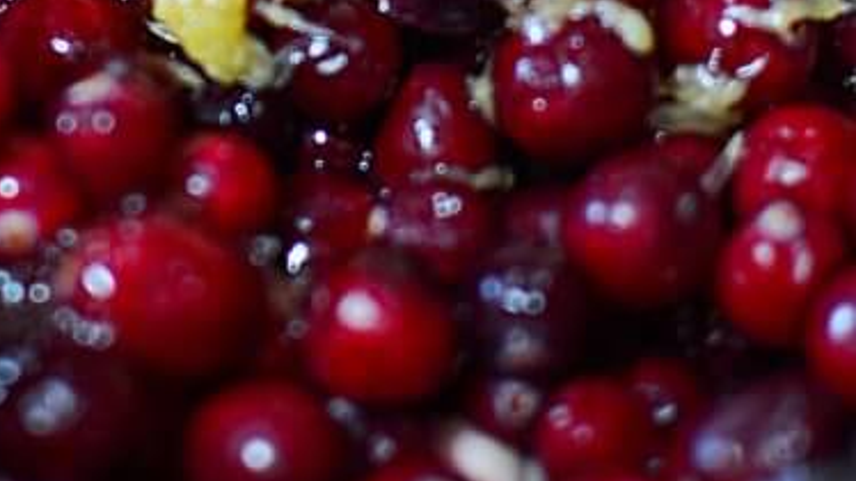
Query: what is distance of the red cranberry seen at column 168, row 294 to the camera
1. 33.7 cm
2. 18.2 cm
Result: 1
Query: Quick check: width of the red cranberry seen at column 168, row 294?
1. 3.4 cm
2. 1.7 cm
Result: 2
